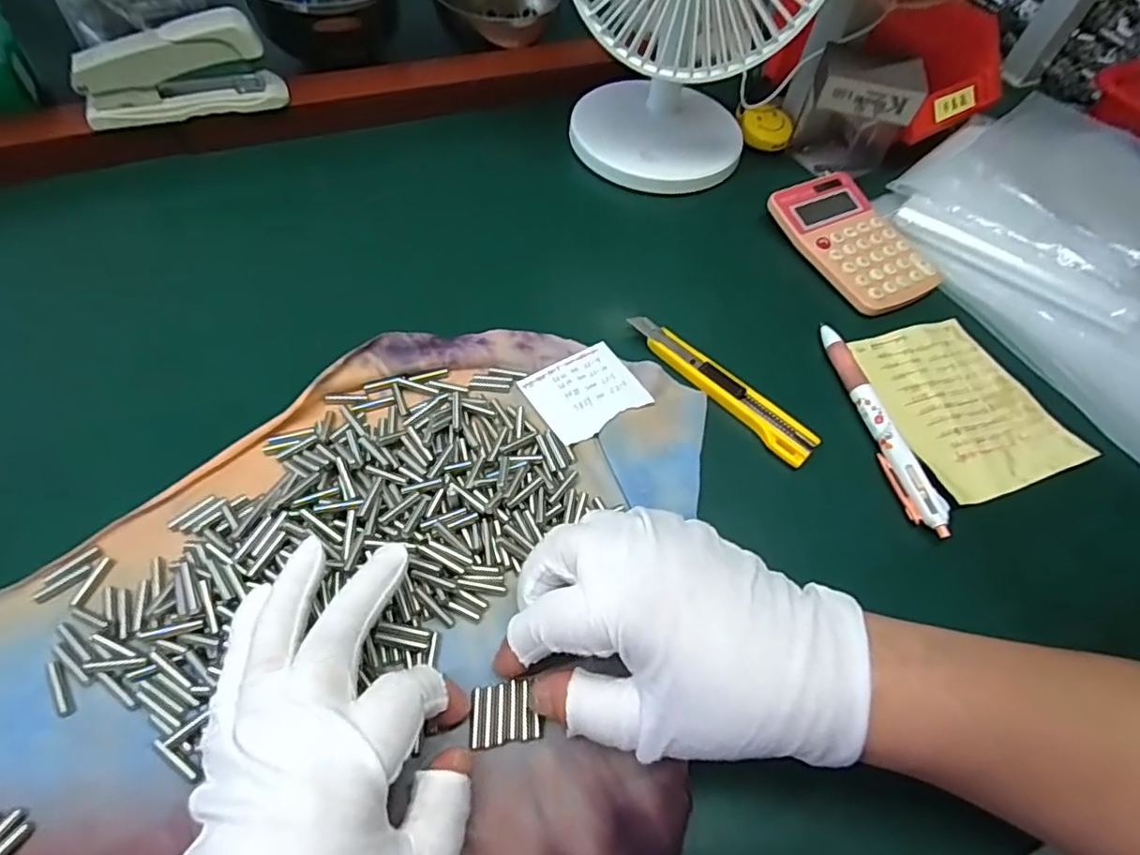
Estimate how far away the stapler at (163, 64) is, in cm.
40.0
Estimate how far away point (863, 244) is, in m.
0.417
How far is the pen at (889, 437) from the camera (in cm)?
34.4
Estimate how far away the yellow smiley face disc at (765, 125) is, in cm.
49.3
